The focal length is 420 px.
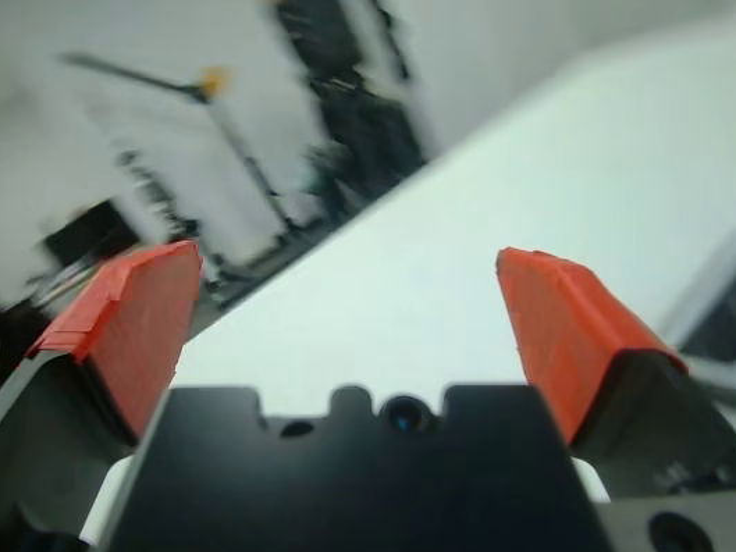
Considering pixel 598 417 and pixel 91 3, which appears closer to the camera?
pixel 598 417

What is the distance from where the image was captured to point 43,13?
254.4 cm

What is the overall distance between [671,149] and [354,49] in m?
1.516

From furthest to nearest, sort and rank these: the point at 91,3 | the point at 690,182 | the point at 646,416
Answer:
the point at 91,3 > the point at 690,182 > the point at 646,416

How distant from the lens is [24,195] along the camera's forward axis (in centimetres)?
282.2

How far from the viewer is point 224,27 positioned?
2.767 meters

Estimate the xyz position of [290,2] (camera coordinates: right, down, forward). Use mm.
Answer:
(-286, -1002, 1563)

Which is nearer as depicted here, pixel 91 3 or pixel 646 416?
pixel 646 416

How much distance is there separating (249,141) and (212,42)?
641 millimetres

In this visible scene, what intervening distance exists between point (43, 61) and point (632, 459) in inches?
141.40

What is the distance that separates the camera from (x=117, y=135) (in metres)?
2.803

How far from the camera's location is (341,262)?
23.48 inches

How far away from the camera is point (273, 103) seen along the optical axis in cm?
294.2

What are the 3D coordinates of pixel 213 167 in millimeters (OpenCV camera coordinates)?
(-1096, -768, 2960)

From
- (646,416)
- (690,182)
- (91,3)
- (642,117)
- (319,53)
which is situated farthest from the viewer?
(91,3)

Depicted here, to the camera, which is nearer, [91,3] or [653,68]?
[653,68]

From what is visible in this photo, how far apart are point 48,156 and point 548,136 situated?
332.9cm

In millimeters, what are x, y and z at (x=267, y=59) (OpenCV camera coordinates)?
(-679, -1465, 2868)

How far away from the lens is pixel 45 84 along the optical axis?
2.653m

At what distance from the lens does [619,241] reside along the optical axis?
32.3cm

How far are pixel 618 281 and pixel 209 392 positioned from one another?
0.976 feet

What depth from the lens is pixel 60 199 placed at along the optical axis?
287.9 cm

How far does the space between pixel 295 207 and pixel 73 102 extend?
159.1cm
